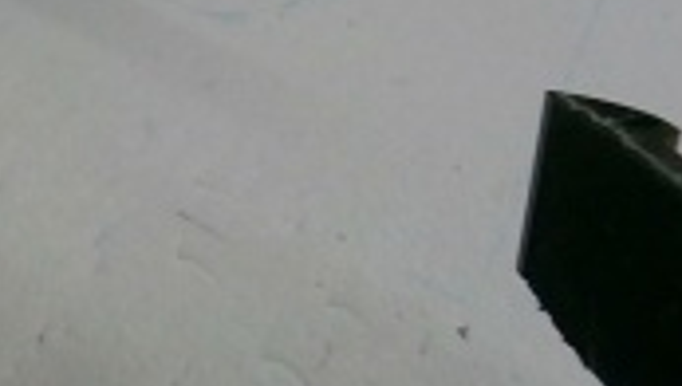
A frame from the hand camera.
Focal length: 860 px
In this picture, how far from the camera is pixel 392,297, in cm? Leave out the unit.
18.7

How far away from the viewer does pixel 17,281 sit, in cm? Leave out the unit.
17.1

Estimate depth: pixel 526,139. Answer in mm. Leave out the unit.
225

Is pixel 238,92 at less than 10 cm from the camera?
nope

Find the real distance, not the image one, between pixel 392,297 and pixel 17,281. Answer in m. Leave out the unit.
0.079

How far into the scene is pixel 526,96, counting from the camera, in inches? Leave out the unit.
9.3

